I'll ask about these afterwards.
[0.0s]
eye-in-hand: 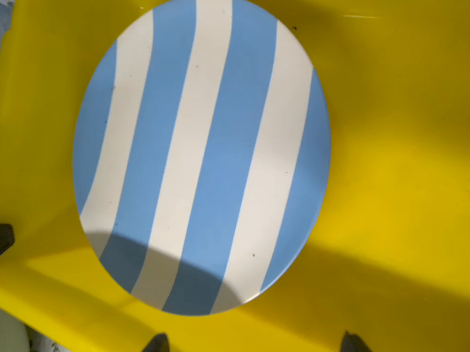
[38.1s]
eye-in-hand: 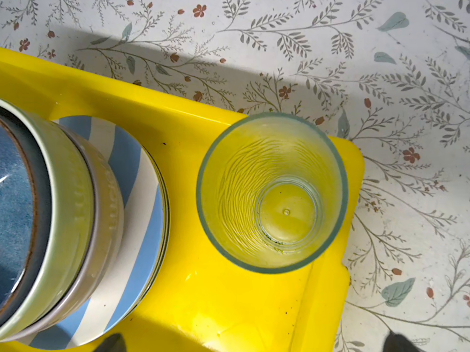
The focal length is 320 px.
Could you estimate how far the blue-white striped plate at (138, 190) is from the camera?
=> 30.0 cm.
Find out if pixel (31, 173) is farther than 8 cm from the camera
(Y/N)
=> Y.
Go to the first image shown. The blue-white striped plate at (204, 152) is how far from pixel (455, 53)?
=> 17.1 cm.
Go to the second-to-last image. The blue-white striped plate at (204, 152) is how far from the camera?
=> 21.6 cm.
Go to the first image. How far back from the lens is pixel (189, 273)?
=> 21.6 cm.
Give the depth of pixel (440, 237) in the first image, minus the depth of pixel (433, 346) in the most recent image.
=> -7.3 cm.
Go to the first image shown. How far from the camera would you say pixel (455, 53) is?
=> 18.6 cm.
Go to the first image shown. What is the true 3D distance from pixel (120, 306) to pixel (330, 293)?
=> 14.4 cm.
